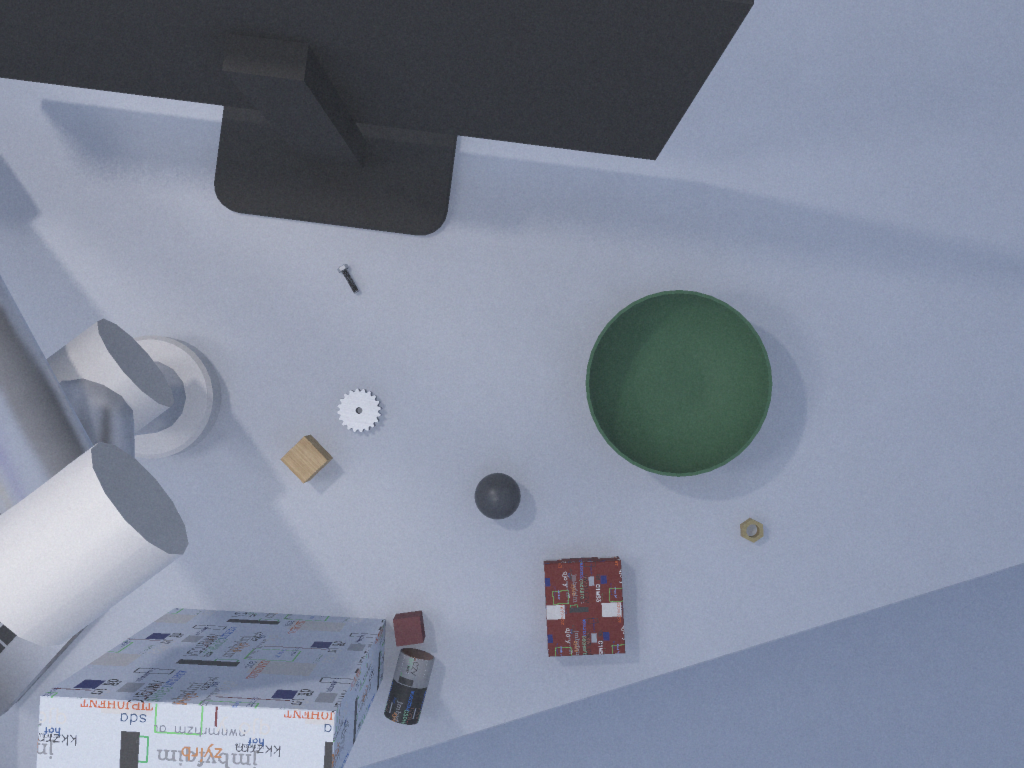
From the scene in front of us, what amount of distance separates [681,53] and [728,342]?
37.4 centimetres

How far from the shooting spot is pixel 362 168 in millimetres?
943

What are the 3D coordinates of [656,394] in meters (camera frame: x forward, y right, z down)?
(0.948, 0.136, 0.010)

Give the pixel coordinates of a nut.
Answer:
[758,533]

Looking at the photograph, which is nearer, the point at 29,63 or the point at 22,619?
the point at 22,619

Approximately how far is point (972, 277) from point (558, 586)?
0.486m

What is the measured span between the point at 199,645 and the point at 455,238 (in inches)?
16.72

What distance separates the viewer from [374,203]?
0.943m

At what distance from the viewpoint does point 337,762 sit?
27.50 inches

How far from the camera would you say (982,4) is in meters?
0.954

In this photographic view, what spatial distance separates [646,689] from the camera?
161.1 centimetres

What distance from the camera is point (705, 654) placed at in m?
0.952

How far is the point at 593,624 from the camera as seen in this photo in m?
0.925

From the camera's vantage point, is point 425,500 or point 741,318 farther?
point 425,500

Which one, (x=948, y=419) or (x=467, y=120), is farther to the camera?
(x=948, y=419)

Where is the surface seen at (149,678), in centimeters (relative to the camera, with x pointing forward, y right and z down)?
(73.0, -26.2, 21.3)

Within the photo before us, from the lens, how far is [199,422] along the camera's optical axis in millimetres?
917

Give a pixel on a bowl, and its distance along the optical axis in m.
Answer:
[678, 383], 0.949 m

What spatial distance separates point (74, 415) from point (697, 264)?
1.840 feet
